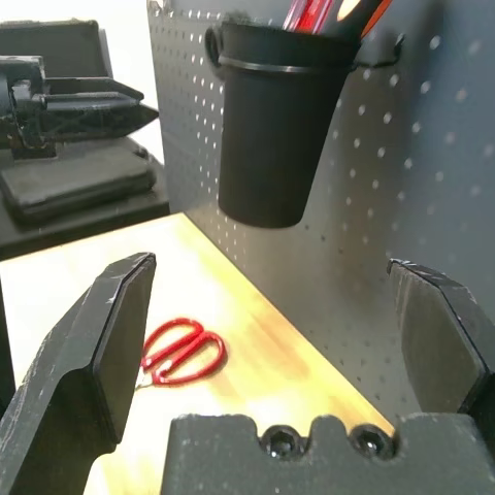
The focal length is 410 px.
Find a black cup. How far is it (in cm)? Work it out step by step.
Position in the image: (283, 76)
Opposite edges: (251, 225), (283, 30)
Apparent size = sqrt((283 - 251)**2 + (225 - 30)**2) = 198 px
Actual size ~ 11.5 cm
Distance = focal length * actual size / apparent size = 410 * 11.5 / 198 = 23.8 cm
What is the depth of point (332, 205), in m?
0.356
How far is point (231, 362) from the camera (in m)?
0.435
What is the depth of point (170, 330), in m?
0.474
